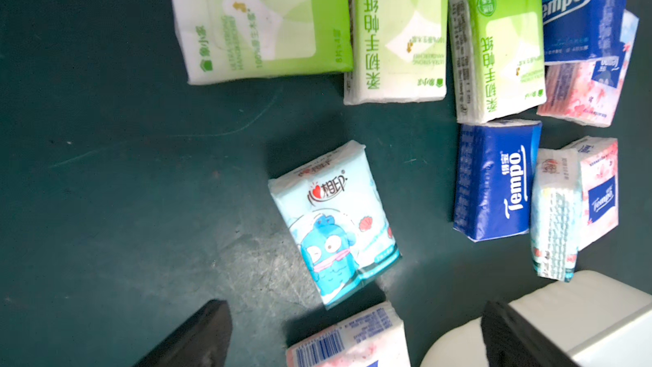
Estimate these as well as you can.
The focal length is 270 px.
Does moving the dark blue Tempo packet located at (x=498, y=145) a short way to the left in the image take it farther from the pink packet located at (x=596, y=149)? yes
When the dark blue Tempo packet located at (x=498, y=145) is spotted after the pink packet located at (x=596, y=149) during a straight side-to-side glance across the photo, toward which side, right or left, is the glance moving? left
